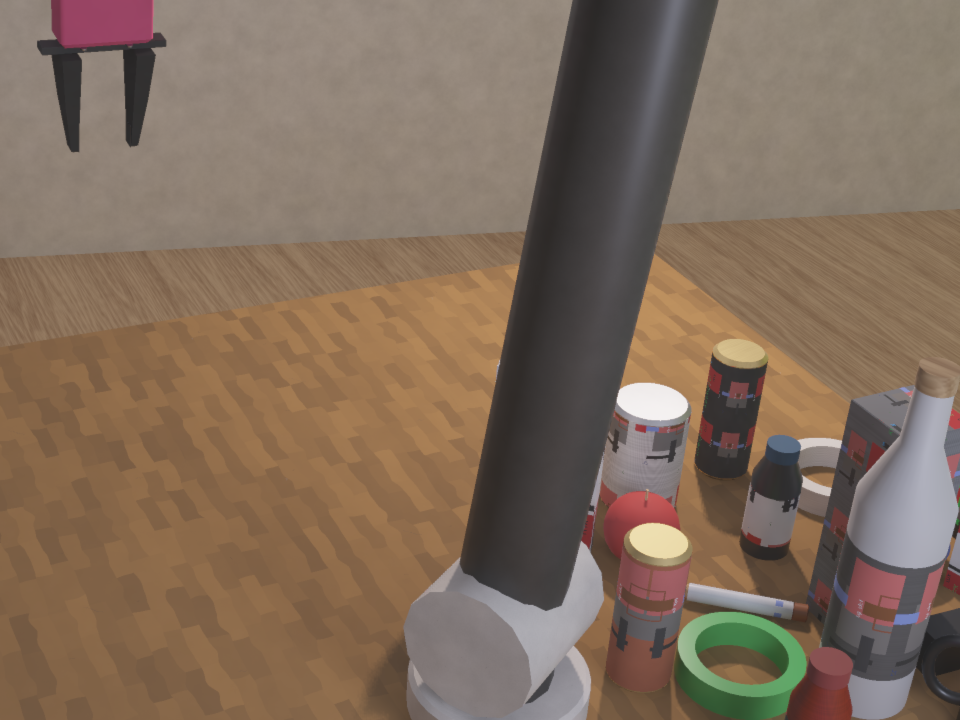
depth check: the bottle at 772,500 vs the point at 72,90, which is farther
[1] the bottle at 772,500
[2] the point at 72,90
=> 1
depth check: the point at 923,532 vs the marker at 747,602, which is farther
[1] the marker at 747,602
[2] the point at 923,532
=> 1
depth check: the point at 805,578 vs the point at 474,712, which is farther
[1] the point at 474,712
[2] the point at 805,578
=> 2
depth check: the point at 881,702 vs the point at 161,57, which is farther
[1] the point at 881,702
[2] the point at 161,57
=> 2
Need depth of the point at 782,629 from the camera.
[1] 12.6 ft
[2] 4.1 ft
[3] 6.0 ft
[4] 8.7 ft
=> 2
